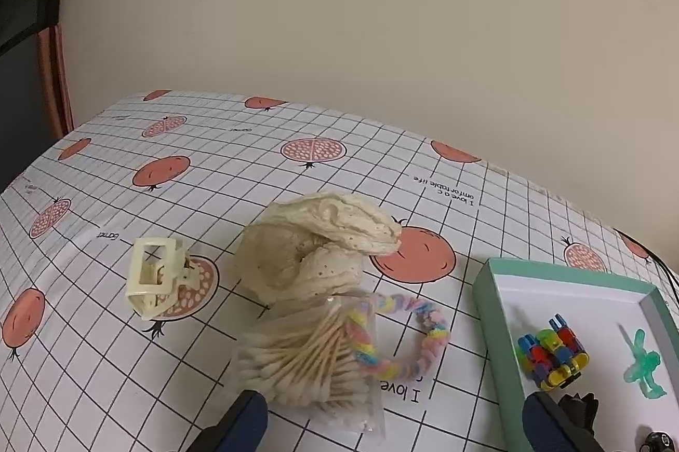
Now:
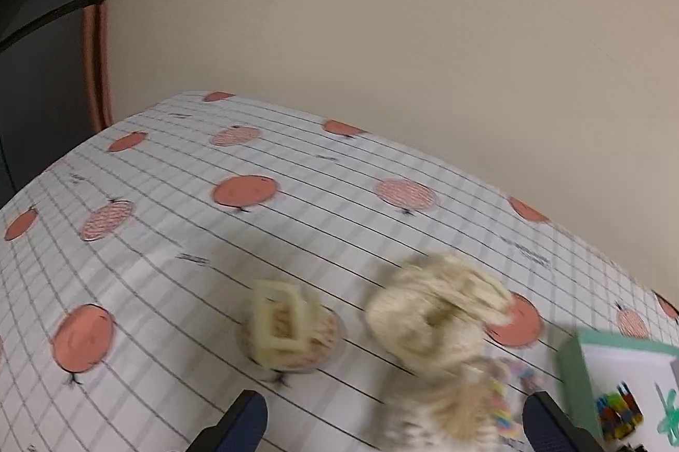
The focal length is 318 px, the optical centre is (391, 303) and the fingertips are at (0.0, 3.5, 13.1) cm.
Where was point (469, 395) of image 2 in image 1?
[324, 327]
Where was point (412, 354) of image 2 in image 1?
[270, 289]
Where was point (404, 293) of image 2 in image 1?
[267, 230]
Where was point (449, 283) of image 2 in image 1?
[312, 212]
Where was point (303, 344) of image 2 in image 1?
[166, 289]
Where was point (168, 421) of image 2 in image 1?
[72, 376]
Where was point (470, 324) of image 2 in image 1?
[336, 252]
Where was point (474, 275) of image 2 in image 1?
[339, 201]
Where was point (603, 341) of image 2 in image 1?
[533, 272]
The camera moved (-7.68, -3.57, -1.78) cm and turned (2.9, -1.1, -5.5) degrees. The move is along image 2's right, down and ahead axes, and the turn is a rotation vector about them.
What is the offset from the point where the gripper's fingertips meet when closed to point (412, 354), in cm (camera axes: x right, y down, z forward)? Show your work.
In image 1: (270, 289)
Lens distortion: small
Without the rotation = (270, 289) rotated by (-2.9, 1.1, 5.5) degrees = (278, 294)
Parallax in x = 278 - 412 = -134 px
Pixels from centre = 278 - 391 = -113 px
Depth = (focal length × move right - pixels from centre × move ahead) / parallax = (318 × (-7.68) - (-113) × (-1.78)) / (-134) = (-2442.24 - 201.14) / (-134) = -2643.38 / (-134) = 19.7 cm
Right of the camera = (x - centre x) × depth / focal length = (412 - 391) × 19.7 / 318 = 1.3 cm
Down from the camera = (y - centre y) × depth / focal length = (354 - 303) × 19.7 / 318 = 3.2 cm
Offset = (right, down, depth) - fingertips = (1.3, 3.2, 19.7) - (0.0, 3.5, 13.1) = (1.3, -0.3, 6.6) cm
Between the fingers? no
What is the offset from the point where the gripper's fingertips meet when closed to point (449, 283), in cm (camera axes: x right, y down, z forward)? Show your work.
In image 1: (312, 212)
Lens distortion: small
Without the rotation = (312, 212) rotated by (-2.9, 1.1, 5.5) degrees = (328, 223)
Parallax in x = 328 - 449 = -121 px
Pixels from centre = 328 - 391 = -63 px
Depth = (focal length × move right - pixels from centre × move ahead) / parallax = (318 × (-7.68) - (-63) × (-1.78)) / (-121) = (-2442.24 - 112.14) / (-121) = -2554.38 / (-121) = 21.1 cm
Right of the camera = (x - centre x) × depth / focal length = (449 - 391) × 21.1 / 318 = 3.8 cm
Down from the camera = (y - centre y) × depth / focal length = (283 - 303) × 21.1 / 318 = -1.3 cm
Offset = (right, down, depth) - fingertips = (3.8, -1.3, 21.1) - (0.0, 3.5, 13.1) = (3.8, -4.8, 8.0) cm
Between the fingers? no
